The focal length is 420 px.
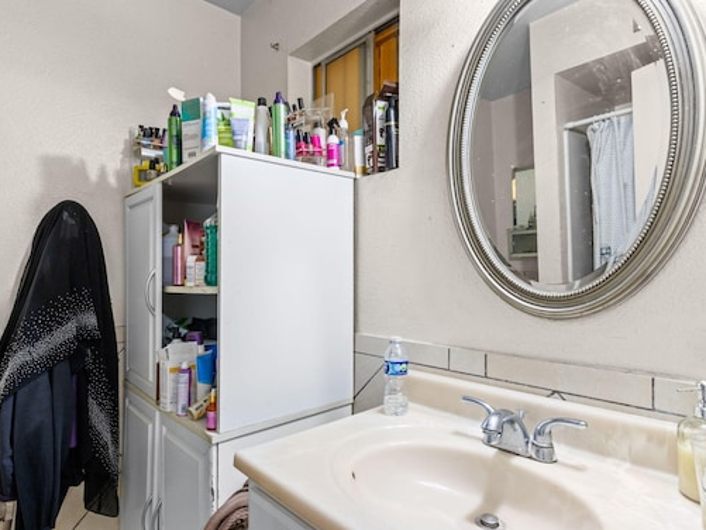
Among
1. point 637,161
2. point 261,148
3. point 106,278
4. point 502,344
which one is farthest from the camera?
point 106,278

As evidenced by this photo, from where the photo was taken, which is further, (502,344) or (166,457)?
(166,457)

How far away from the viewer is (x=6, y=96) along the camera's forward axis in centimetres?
135

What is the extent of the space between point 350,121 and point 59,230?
1.04m

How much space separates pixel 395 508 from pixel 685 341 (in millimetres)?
581

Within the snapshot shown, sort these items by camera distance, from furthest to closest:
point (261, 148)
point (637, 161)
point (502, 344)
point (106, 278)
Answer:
1. point (106, 278)
2. point (261, 148)
3. point (502, 344)
4. point (637, 161)

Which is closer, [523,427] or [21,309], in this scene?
[523,427]

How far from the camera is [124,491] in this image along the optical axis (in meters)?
1.47

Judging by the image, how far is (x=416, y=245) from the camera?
1135 mm

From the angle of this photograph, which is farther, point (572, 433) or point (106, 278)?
point (106, 278)

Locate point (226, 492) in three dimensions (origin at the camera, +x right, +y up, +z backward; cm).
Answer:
(-31, -56, -101)

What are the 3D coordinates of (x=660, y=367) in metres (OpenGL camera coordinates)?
(0.53, -0.18, -0.75)

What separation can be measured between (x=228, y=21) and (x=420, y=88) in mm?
1223

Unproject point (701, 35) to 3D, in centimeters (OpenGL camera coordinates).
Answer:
(56, 37, -72)

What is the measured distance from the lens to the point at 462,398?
0.89m

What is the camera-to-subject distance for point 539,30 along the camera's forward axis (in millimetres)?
923

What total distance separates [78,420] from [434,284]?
118 centimetres

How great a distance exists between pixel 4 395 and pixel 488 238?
1.35m

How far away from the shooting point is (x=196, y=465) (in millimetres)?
1061

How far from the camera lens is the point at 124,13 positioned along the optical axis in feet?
5.27

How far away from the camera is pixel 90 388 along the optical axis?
131 cm

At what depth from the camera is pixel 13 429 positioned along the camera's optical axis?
111 centimetres

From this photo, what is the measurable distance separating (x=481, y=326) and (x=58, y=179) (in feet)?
4.86
